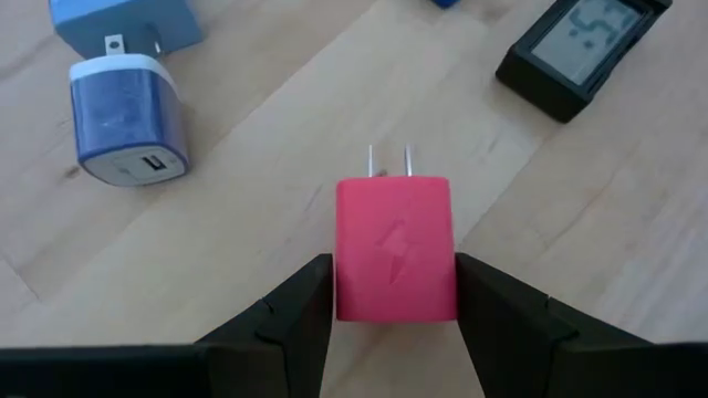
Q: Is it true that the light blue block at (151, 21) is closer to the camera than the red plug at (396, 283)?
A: no
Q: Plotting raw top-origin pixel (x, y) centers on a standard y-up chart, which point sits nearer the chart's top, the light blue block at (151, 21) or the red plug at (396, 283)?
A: the red plug
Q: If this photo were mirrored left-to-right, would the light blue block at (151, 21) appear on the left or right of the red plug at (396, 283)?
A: right
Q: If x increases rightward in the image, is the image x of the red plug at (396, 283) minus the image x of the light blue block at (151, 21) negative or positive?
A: positive
